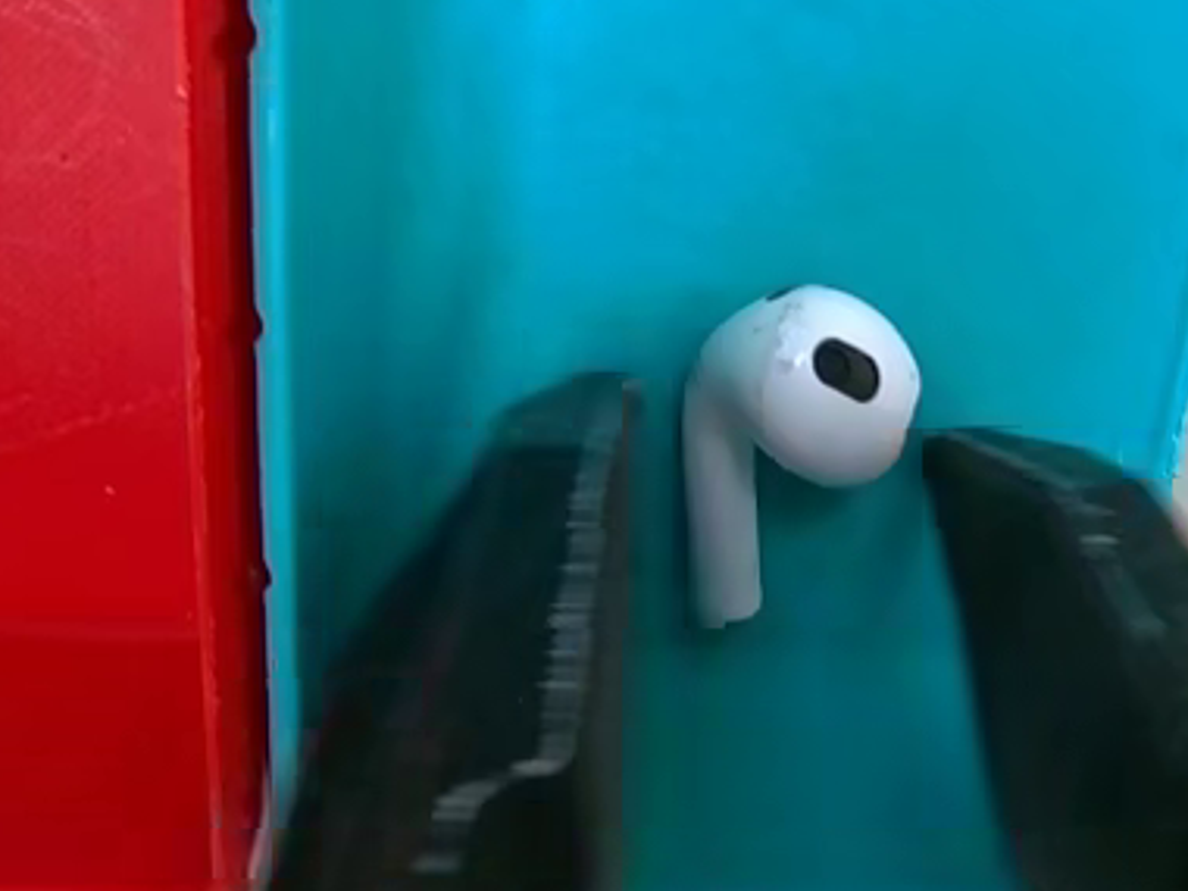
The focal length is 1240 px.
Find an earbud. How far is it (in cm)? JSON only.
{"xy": [808, 379], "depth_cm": 9.1}
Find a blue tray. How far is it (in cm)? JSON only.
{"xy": [683, 1], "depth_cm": 9.6}
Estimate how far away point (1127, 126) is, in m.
0.10
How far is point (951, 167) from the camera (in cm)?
10.1
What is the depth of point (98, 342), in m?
0.10
